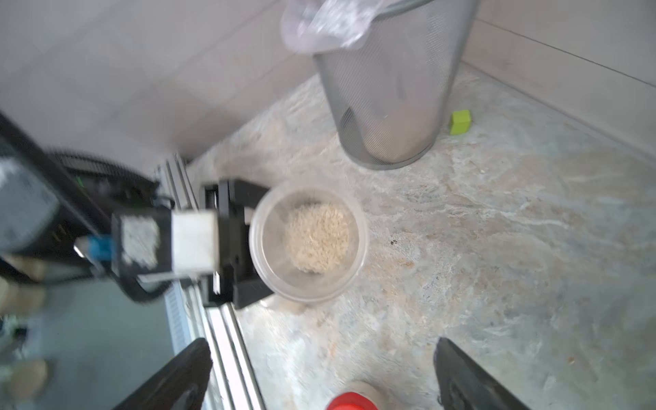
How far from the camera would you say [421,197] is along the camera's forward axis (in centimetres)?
44.2

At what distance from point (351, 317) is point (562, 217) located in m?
0.370

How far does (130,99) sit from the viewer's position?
22.96 inches

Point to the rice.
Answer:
(318, 241)

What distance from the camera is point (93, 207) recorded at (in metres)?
0.173

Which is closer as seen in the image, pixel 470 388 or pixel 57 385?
pixel 470 388

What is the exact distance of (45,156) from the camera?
159mm

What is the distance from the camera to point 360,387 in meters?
0.325

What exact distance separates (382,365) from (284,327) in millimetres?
173

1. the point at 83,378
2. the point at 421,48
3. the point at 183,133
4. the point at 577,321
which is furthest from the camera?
the point at 183,133

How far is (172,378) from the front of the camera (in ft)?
0.229

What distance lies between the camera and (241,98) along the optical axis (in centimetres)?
70.2

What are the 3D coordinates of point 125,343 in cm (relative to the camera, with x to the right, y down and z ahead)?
(-40.5, 24.7, 48.3)

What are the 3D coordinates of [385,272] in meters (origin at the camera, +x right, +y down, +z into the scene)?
(0.119, 0.090, 0.405)

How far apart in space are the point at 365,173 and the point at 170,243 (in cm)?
42.9

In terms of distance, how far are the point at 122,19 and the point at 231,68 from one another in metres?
0.230

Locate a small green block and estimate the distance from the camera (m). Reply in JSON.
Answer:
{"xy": [460, 121], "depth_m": 0.452}

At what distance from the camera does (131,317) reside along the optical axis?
0.505m

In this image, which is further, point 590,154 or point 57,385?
point 57,385
